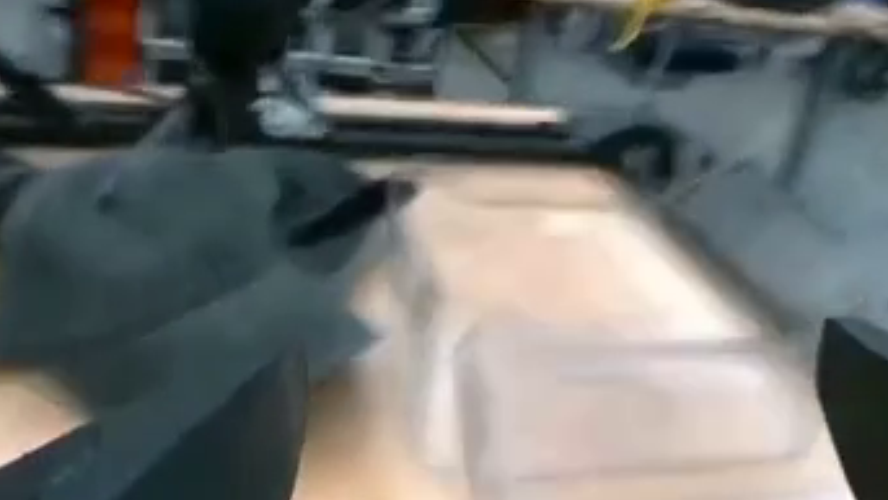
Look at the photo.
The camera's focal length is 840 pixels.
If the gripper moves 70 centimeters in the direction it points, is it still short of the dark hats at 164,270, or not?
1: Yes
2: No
2: No
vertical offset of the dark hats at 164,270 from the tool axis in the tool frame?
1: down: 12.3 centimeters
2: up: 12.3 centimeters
1: down: 12.3 centimeters
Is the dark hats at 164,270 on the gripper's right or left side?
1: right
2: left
2: left
